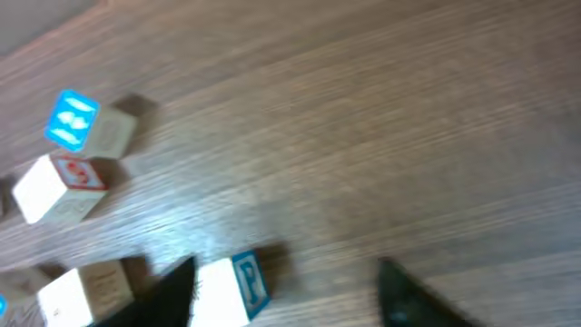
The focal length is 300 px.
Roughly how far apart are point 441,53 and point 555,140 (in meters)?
0.064

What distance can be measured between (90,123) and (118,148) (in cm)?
2.7

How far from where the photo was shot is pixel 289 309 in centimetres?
15.3

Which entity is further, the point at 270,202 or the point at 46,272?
the point at 46,272

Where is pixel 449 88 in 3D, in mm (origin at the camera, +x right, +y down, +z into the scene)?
(81, -37, 146)

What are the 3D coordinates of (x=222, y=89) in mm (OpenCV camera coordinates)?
(-40, -45, 181)

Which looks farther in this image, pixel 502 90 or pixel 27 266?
pixel 27 266

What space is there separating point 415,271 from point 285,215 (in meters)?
0.069

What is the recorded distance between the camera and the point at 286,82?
0.170 metres

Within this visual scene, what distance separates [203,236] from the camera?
170mm

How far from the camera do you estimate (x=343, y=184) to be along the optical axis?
0.154 m

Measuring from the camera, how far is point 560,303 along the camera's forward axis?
0.123 m

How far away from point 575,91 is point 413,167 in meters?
0.076

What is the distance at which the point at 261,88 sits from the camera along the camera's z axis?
17.4cm

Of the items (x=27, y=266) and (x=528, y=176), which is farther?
(x=27, y=266)

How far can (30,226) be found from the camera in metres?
0.210

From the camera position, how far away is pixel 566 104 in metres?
0.131

